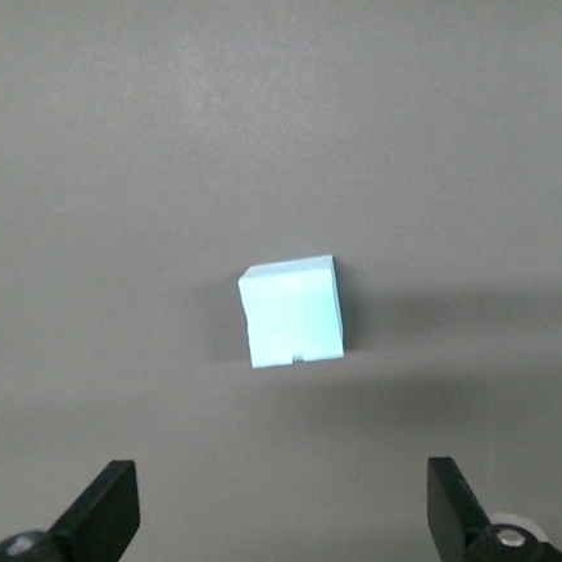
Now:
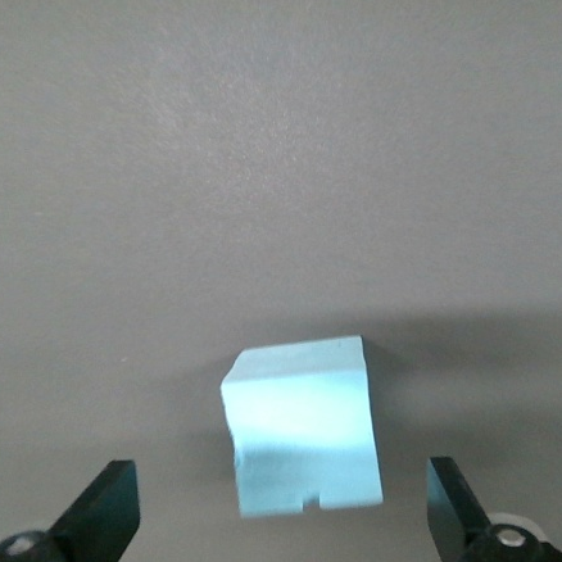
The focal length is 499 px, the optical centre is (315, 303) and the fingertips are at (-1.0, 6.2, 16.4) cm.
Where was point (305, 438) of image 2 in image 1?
[294, 328]
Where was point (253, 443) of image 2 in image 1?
[260, 320]
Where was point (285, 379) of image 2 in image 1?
[279, 275]
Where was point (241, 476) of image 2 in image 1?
[252, 340]
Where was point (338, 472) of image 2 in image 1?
[315, 341]
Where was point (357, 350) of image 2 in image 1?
[328, 261]
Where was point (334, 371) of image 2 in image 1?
[311, 270]
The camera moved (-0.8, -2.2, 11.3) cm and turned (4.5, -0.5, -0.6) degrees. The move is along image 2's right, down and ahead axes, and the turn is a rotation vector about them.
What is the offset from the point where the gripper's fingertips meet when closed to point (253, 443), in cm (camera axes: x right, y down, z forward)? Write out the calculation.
Match in image 1: (260, 320)
Lens distortion: small
With the camera's turn undone = (260, 320) rotated by (-4.5, 0.5, 0.6) degrees = (264, 359)
Parallax in y = 359 − 443 = -84 px
Pixels from centre = 359 − 303 = 56 px
Depth = (focal length × move down − pixels from centre × move ahead) / parallax = (499 × (-2.2) − 56 × 11.3) / (-84) = (-1097.8 − 632.8) / (-84) = -1730.6 / (-84) = 20.6 cm
Right of the camera = (x − centre x) × depth / focal length = (253 − 315) × 20.6 / 499 = -2.6 cm
Down from the camera = (y − centre y) × depth / focal length = (443 − 303) × 20.6 / 499 = 5.8 cm
Offset = (right, down, depth) − fingertips = (-2.6, 5.8, 20.6) − (-1.0, 6.2, 16.4) = (-1.6, -0.4, 4.2) cm
Between the fingers? no
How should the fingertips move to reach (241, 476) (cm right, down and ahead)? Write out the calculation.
Match in image 1: (252, 340)
Lens distortion: small
With the camera's turn undone = (252, 340) rotated by (-4.5, 0.5, 0.6) degrees = (255, 379)
Parallax in y = 379 − 476 = -97 px
Pixels from centre = 379 − 303 = 76 px
Depth = (focal length × move down − pixels from centre × move ahead) / parallax = (499 × (-2.2) − 76 × 11.3) / (-97) = (-1097.8 − 858.8) / (-97) = -1956.6 / (-97) = 20.2 cm
Right of the camera = (x − centre x) × depth / focal length = (241 − 315) × 20.2 / 499 = -3.0 cm
Down from the camera = (y − centre y) × depth / focal length = (476 − 303) × 20.2 / 499 = 7.0 cm
Offset = (right, down, depth) − fingertips = (-3.0, 7.0, 20.2) − (-1.0, 6.2, 16.4) = (-2.0, 0.8, 3.8) cm
Between the fingers? no
